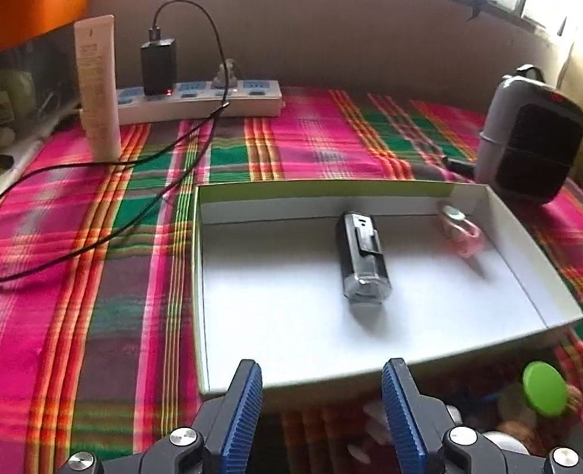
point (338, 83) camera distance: 57.5 centimetres
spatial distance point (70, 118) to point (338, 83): 43.2 centimetres
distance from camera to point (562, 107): 25.9 centimetres
